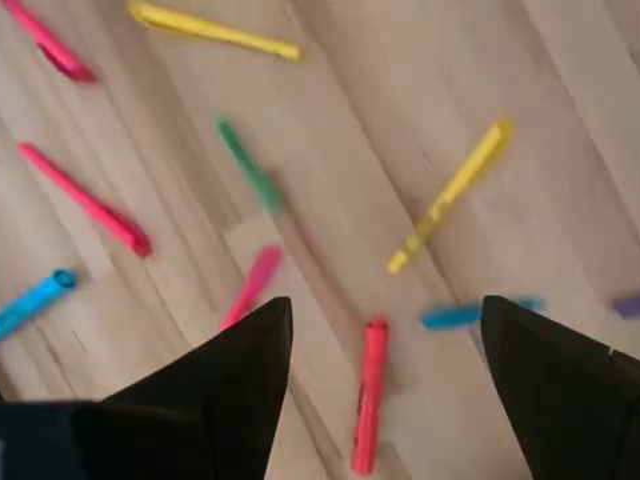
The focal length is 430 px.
Looking at this photo, what's the depth of pixel (378, 143)? 31.7 centimeters
depth of pixel (170, 230) 35.3 centimeters
Which object lies further away from the lens, pixel (386, 48) or pixel (268, 443)? pixel (386, 48)
camera to pixel (440, 74) distance pls 30.5 centimeters
Does pixel (187, 235) lie beyond 70 centimeters of the camera? (yes/no) no
For this image, determine the depth of pixel (507, 260). 30.6 centimeters
